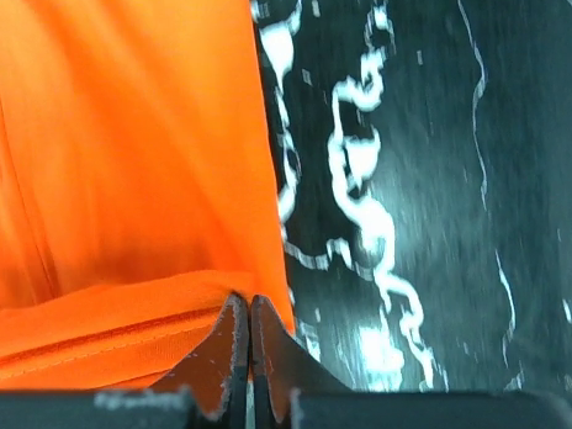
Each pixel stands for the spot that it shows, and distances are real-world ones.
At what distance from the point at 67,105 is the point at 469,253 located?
0.194 metres

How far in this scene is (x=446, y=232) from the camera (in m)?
0.225

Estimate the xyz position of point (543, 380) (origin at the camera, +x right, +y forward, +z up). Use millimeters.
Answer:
(121, 229, -78)

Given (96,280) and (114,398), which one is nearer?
(114,398)

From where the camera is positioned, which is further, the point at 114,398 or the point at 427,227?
the point at 427,227

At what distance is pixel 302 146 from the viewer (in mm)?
226

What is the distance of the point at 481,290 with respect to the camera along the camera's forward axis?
0.743 feet

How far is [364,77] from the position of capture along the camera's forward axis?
22.0 cm

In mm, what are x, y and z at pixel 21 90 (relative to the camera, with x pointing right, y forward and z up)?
(-120, 215, 56)

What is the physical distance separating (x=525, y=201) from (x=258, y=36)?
140 mm

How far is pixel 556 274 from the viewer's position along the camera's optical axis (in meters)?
0.223

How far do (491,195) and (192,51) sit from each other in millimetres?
146

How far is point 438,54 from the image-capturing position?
21.6 cm

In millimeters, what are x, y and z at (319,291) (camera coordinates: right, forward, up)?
(16, 233, -37)

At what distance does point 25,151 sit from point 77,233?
4.5cm

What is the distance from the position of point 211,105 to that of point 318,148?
5.2cm

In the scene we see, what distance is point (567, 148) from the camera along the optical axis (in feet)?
0.710

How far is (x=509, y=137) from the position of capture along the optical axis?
0.218 meters

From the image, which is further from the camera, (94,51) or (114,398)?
(94,51)

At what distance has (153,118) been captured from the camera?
21.1 centimetres

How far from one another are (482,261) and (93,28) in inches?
7.99
